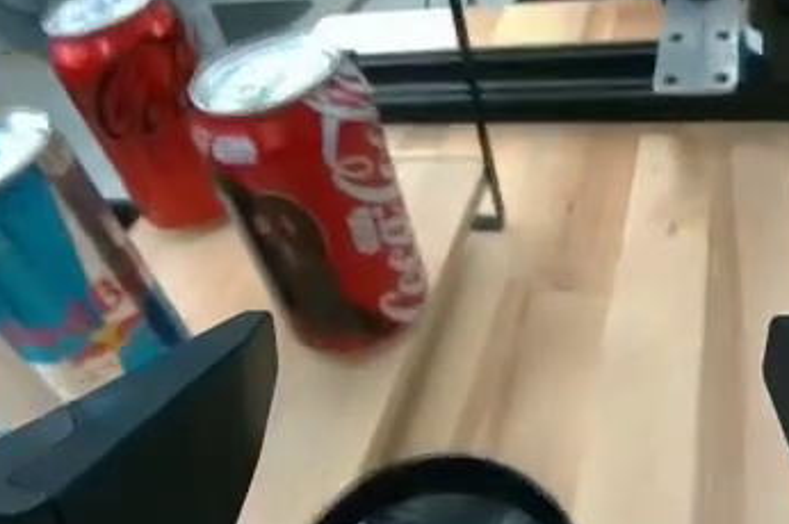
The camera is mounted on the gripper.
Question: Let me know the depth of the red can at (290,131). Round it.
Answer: 0.24 m

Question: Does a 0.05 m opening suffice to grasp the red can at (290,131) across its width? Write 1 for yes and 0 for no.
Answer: 0

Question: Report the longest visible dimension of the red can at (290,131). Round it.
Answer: 0.13 m

